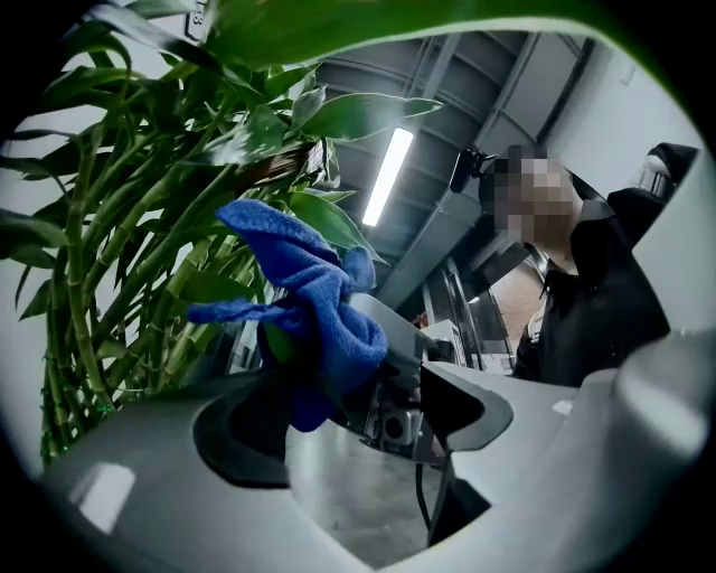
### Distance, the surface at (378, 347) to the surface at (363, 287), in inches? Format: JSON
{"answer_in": 2.2}

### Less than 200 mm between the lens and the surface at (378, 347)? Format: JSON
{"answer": true}

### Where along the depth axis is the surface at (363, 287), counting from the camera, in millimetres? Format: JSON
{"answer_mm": 126}

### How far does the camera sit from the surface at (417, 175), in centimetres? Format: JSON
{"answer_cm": 178.7}

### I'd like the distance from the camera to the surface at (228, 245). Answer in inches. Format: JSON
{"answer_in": 7.2}

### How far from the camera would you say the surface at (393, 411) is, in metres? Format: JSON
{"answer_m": 0.121}

